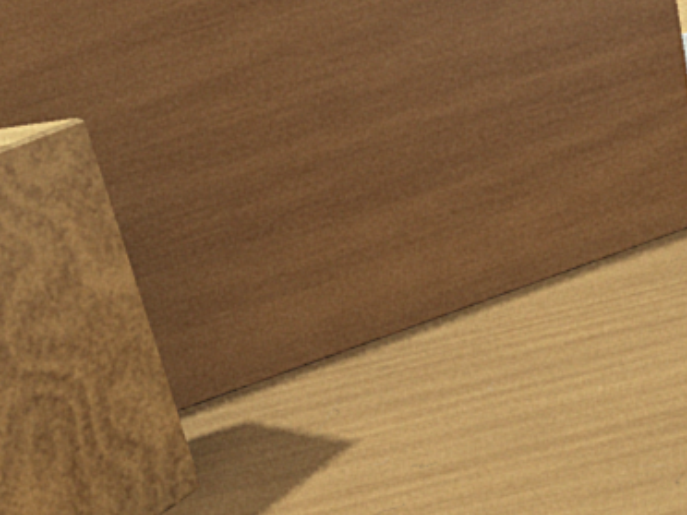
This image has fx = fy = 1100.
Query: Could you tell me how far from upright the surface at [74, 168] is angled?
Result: Roughly 0 deg.
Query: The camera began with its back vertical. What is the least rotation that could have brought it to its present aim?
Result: Roughly 17 deg.
